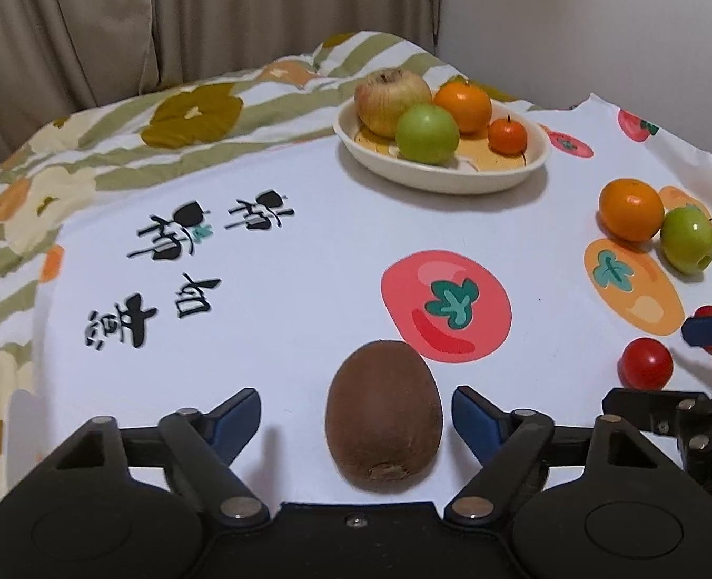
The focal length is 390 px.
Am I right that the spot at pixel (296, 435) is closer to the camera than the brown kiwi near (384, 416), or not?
no
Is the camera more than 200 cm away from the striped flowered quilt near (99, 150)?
no
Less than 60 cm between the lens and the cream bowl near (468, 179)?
yes
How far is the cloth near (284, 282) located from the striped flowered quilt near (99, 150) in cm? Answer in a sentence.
The distance of the cloth near (284, 282) from the striped flowered quilt near (99, 150) is about 84.3 cm.
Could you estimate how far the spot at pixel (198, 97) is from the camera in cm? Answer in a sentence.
In this image, the depth of the spot at pixel (198, 97) is roughly 84.4 cm.
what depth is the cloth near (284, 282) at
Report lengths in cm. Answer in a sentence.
The range from the camera to the cloth near (284, 282) is 24.0 cm.
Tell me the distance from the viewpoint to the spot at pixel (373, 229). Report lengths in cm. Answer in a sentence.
The spot at pixel (373, 229) has a depth from the camera of 27.3 cm.
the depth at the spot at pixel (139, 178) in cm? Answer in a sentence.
Measured from the camera, the spot at pixel (139, 178) is 67.5 cm away.
